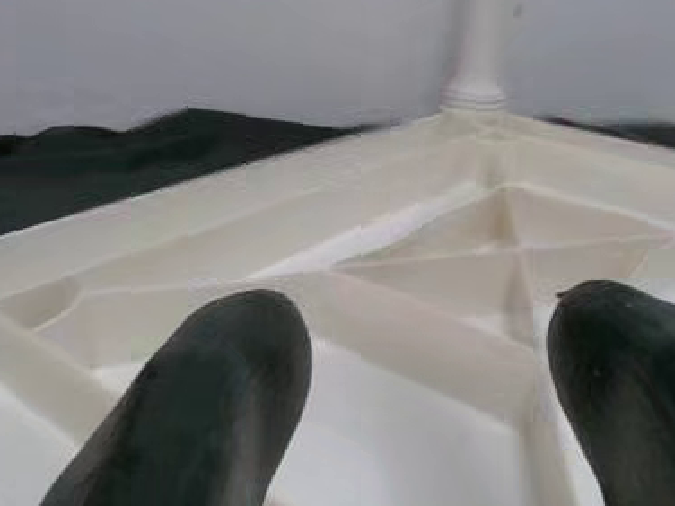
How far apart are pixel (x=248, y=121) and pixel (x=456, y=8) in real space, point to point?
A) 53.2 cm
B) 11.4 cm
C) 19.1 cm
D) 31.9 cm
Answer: C
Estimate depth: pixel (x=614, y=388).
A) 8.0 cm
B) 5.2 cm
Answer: A
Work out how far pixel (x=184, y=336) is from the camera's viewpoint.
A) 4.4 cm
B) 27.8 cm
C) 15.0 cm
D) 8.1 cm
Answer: D
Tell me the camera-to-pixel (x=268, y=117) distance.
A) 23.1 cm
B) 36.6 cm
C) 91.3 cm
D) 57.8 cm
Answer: D
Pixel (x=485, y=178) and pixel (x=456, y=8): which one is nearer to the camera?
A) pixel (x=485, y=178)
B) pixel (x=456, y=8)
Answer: A
